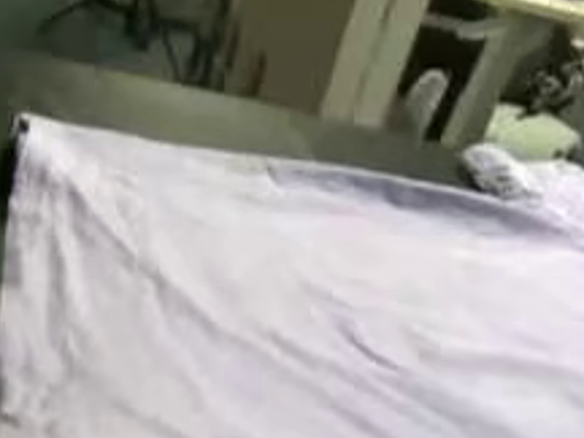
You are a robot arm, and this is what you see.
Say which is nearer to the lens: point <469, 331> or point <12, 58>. point <469, 331>
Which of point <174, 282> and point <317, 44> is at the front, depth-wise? point <174, 282>
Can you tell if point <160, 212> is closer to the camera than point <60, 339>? no
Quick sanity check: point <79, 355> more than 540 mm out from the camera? no
